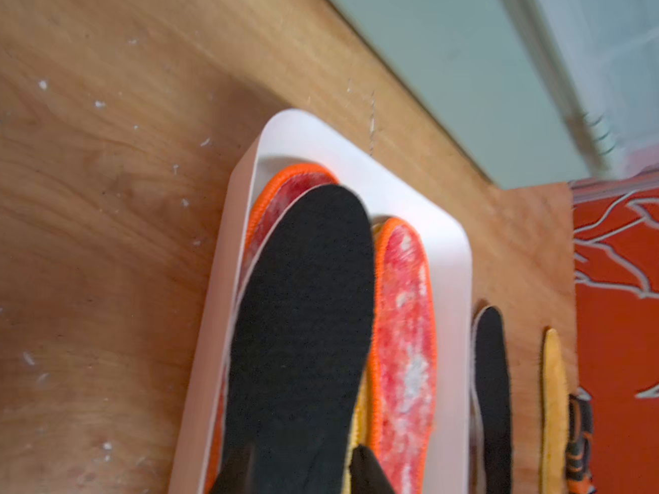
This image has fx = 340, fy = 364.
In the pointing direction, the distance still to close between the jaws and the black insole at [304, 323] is 2.5 inches.
